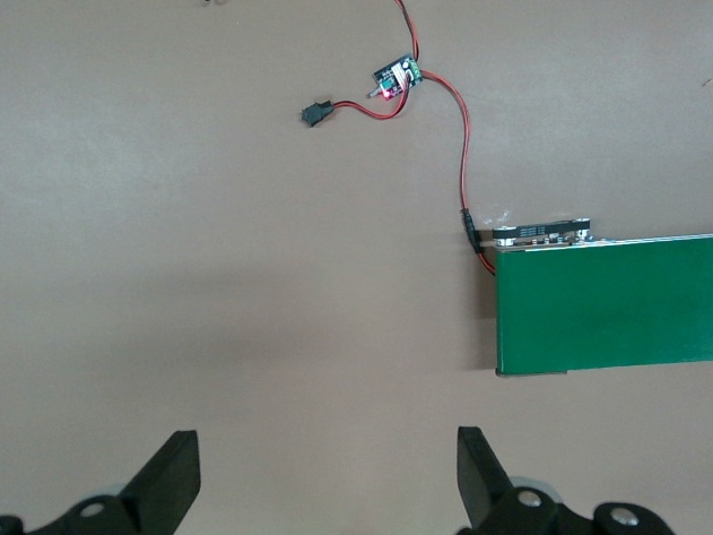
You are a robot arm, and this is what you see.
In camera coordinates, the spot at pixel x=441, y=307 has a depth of fifty-eight centimetres.
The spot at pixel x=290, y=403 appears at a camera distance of sixty-one centimetres.
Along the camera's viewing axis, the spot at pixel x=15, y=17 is fifty-two centimetres out.
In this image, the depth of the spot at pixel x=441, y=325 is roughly fifty-eight centimetres.
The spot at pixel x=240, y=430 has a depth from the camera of sixty-one centimetres.
